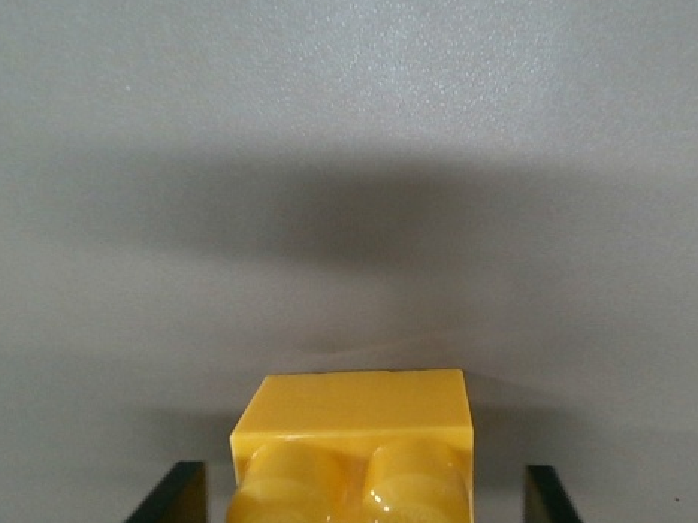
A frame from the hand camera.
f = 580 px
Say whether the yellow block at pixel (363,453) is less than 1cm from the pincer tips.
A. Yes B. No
B.

